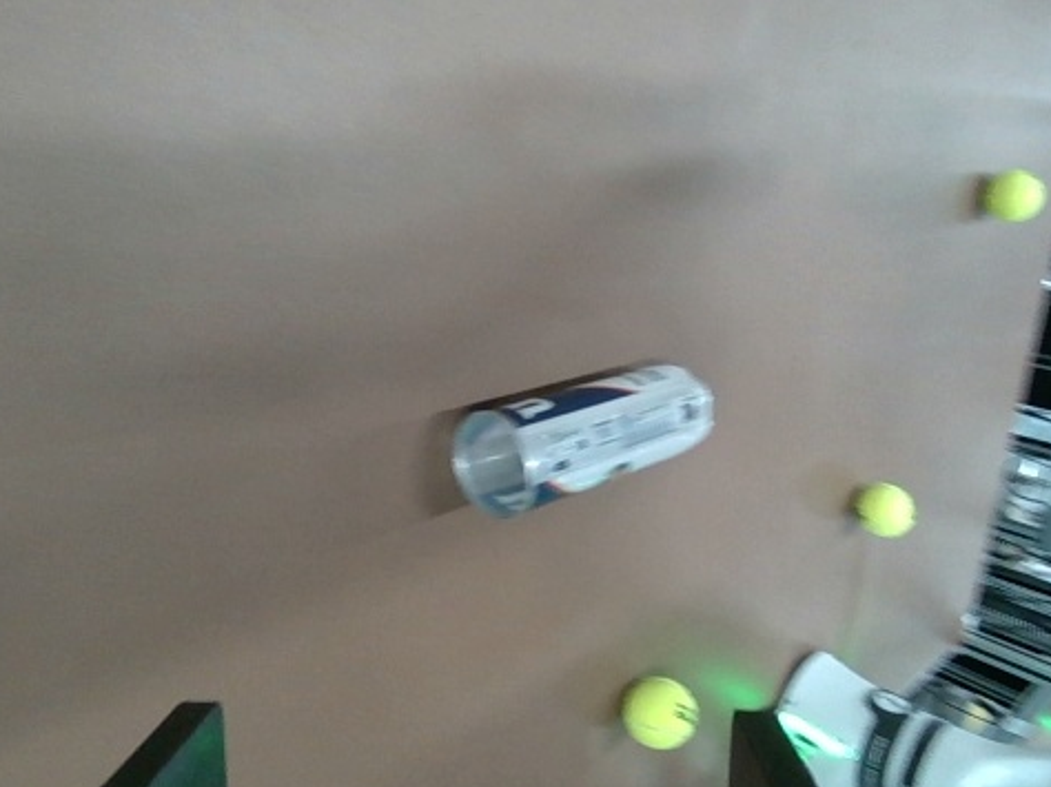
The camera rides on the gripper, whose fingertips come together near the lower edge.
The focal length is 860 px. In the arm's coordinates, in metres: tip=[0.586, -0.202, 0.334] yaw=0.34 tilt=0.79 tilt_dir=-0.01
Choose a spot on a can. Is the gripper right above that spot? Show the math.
Can: at (533, 451)
Spot straight below the gripper: (11, 405)
Error right in the picture ≈ 0.281 m
Error up in the picture ≈ -0.085 m
Picture right, in the arm's axes = (cos(yaw), sin(yaw)) = (cos(0.34), sin(0.34)) = (0.943, 0.333)
Picture up, in the arm's axes = (-sin(yaw), cos(yaw)) = (-0.333, 0.943)
Move = error right × picture right + error up × picture up = 0.281 × (0.943, 0.333) + (-0.085) × (-0.333, 0.943) = (0.293, 0.013) m
Target = tip + move = (0.586, -0.202) + (0.293, 0.013) = (0.879, -0.189) m
Distance to move = √(0.293² + 0.013²) = 0.293 m
Lined up (within 0.02 m)? 0.293 ≥ 0.02, so no
